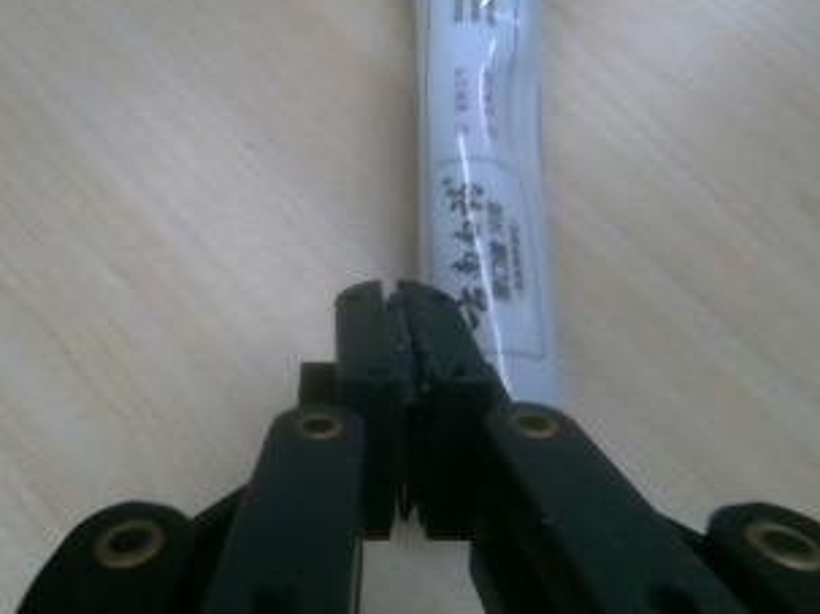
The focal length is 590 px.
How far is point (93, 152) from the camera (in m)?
0.156
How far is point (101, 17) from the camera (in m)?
0.172
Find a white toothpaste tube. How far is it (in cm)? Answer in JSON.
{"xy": [485, 258], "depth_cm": 13.2}
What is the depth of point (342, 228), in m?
0.154
